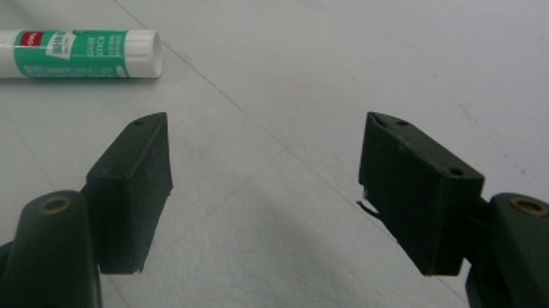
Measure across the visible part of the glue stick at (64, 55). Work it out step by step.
Real size ≈ 2.2 cm
Opposite edges: (64, 32), (64, 76)
Apparent size = 76 - 32 = 44 px
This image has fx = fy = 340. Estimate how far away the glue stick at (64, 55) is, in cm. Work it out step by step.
Depth = focal length · real size / apparent size = 340 · 2.2 / 44 = 17.0 cm
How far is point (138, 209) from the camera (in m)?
0.074
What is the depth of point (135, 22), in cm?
21.9
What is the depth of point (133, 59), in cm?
17.2
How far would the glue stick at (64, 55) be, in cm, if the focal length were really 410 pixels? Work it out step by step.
Depth = focal length · real size / apparent size = 410 · 2.2 / 44 = 20.5 cm
